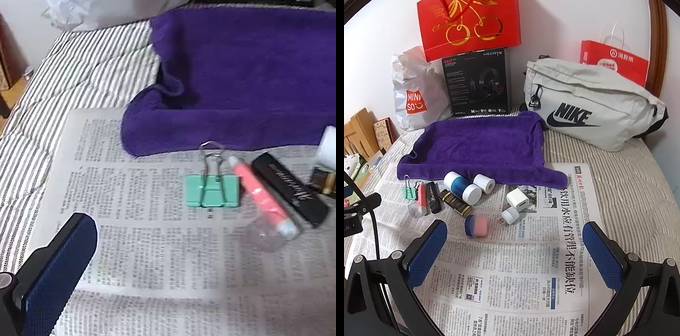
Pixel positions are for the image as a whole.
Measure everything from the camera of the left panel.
(1) How far back from the lens is the pink tube at pixel column 265, row 204, in cm?
Solution: 22.3
(2) How far back from the lens is the purple towel at pixel column 290, row 69, in cm?
Solution: 32.1
(3) How far back from the lens is the newspaper at pixel column 177, row 279, in cm?
Solution: 21.2
(4) How far back from the lens is the mint binder clip at pixel column 213, row 189, in cm?
Solution: 24.3
(5) How far back from the lens is the surface at column 215, row 156, in cm?
Solution: 27.3
